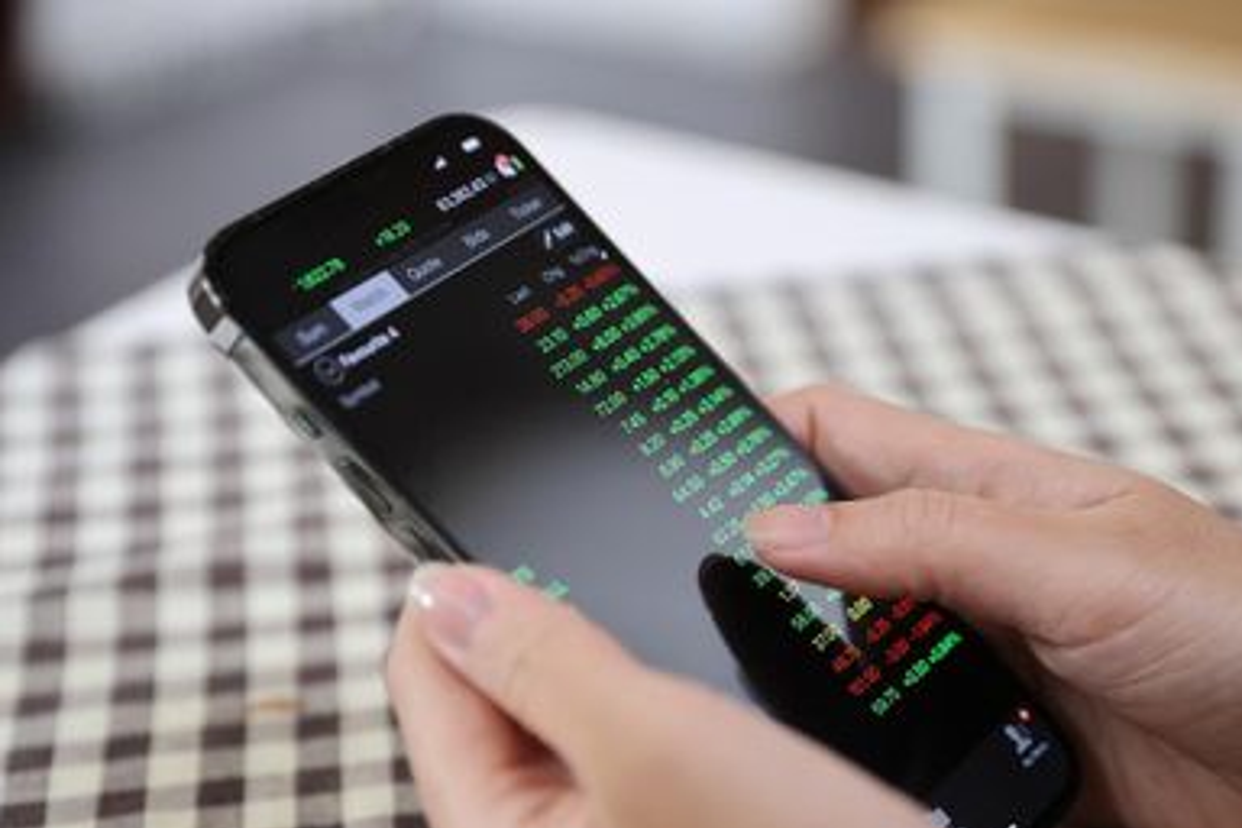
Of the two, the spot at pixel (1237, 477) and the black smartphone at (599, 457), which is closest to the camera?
the black smartphone at (599, 457)
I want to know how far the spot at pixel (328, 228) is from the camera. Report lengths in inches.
approximately 15.5 inches
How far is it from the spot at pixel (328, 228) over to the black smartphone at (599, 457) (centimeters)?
approximately 5.0 centimeters
